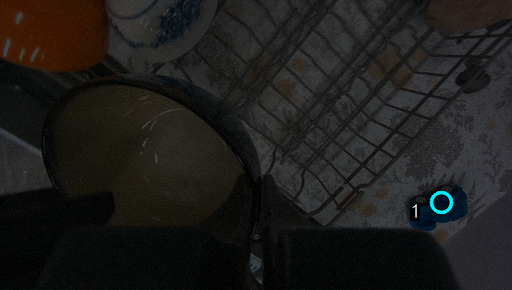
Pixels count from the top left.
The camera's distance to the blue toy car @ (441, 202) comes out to 43 centimetres.
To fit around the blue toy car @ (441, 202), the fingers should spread 5 centimetres.
